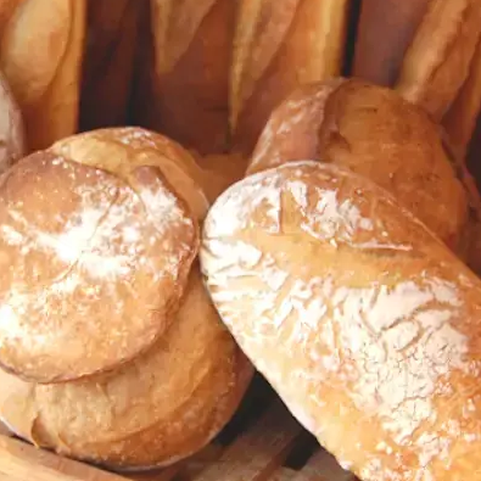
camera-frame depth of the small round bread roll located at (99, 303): 85.7 cm
